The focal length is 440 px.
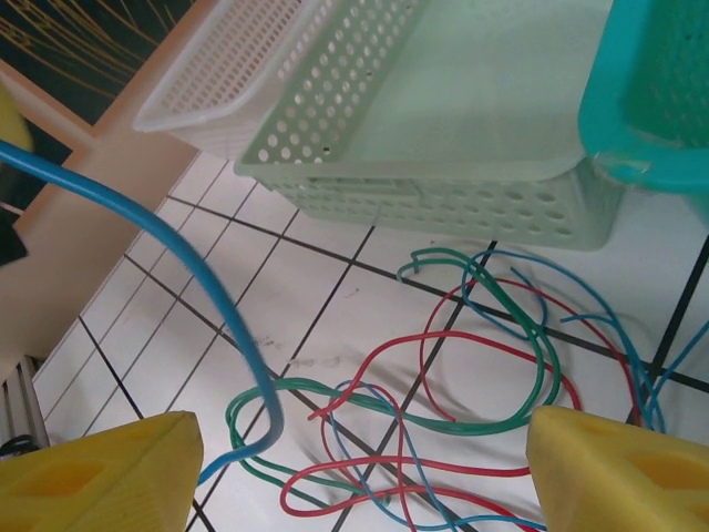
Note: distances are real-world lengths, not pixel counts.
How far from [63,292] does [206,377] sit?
0.410 metres

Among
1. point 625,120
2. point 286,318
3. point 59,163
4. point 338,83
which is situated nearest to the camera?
point 625,120

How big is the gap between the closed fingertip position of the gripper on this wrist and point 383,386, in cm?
16.9

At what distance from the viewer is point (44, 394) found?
1.720 ft

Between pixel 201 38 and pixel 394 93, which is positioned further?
pixel 201 38

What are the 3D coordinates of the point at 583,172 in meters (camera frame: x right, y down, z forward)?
(0.092, -0.039, 0.175)

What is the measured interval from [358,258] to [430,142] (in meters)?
0.108

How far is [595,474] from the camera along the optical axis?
0.067 m

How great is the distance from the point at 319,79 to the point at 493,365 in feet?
0.903

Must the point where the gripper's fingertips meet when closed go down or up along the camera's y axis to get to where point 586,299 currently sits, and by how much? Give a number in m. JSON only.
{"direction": "up", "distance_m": 0.020}

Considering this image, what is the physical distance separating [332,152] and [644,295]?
270 mm

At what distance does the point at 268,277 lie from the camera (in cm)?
37.8

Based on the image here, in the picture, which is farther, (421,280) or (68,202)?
(68,202)

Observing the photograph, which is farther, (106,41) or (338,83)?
(106,41)

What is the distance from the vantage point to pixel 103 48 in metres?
0.596

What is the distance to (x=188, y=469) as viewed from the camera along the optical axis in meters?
0.087

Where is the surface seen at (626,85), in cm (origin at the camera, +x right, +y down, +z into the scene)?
(8.6, -5.8, 13.7)

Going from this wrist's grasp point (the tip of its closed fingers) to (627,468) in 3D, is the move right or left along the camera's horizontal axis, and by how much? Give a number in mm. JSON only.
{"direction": "right", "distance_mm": 39}

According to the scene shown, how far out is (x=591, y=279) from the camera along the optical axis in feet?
0.718

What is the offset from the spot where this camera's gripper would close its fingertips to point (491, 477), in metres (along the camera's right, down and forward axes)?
(0.061, 0.061, 0.107)

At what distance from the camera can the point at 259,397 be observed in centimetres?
31.2

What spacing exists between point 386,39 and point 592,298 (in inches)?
12.84

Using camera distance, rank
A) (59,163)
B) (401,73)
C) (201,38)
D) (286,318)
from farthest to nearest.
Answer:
(59,163), (201,38), (401,73), (286,318)

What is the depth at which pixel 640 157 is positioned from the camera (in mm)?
121

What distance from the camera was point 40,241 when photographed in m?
0.599

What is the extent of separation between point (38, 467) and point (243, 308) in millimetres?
312

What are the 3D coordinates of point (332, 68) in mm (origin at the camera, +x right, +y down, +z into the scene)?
(-19, -176, 379)
